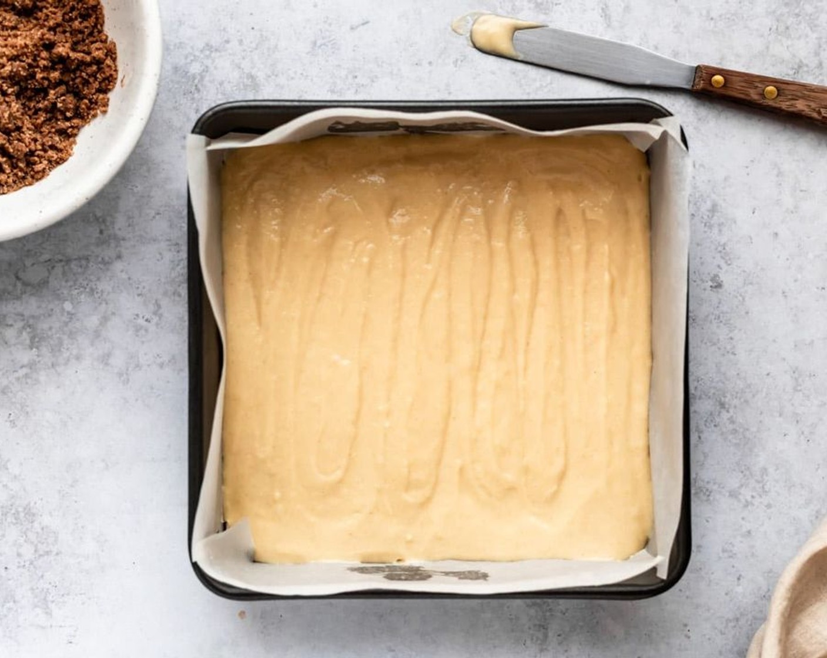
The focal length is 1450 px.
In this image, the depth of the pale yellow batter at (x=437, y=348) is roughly 0.670 m.
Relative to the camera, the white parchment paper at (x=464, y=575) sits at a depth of 0.660 m.
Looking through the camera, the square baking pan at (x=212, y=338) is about 0.663 m away.
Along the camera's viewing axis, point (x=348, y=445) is 0.670 m out.
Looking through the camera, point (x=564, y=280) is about 0.671 m away.
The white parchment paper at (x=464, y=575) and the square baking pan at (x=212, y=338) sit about 0.158 m from each other.
